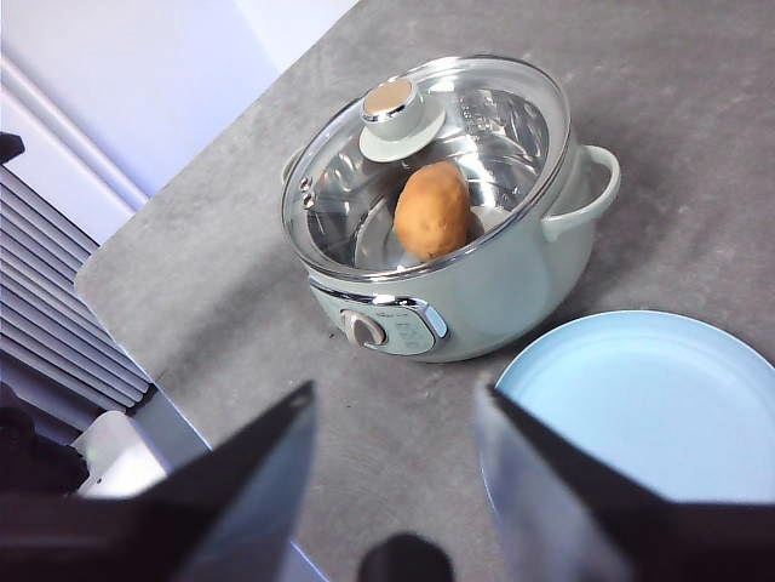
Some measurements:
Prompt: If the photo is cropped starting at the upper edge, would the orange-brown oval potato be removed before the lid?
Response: No

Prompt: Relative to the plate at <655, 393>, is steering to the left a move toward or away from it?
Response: Away from

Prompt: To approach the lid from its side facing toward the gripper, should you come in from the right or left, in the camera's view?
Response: Left

